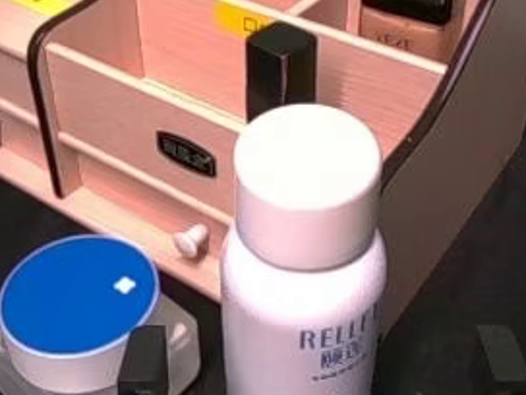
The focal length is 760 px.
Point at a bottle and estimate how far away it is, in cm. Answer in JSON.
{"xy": [304, 248], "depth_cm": 17.6}
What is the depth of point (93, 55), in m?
0.349
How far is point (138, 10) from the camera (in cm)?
36.4
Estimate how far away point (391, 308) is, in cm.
30.2
